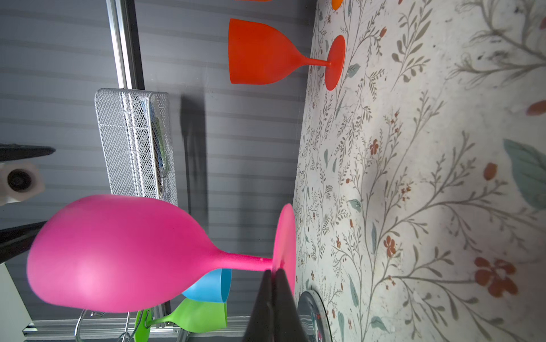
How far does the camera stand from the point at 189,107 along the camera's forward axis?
524mm

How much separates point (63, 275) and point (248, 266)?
0.372 feet

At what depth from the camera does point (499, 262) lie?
3.73 inches

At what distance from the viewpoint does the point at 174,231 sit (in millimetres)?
133

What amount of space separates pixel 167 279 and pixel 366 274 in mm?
189

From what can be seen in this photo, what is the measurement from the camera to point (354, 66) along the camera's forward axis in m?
0.249

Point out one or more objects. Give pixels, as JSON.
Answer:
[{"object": "pink glass", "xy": [118, 251]}]

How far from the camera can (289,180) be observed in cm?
61.9

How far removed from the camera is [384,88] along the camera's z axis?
187 millimetres

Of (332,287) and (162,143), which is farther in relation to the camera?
(162,143)

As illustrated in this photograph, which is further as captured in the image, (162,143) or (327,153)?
(162,143)

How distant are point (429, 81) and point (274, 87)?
1.414 ft

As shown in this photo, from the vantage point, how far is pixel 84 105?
0.499m

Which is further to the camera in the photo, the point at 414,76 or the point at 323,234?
the point at 323,234

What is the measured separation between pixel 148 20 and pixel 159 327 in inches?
37.46

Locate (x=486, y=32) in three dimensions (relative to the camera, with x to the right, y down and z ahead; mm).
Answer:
(117, -71, 105)

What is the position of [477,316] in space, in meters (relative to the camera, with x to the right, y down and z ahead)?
(0.110, 0.073, 0.103)

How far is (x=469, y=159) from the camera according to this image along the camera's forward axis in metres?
0.110
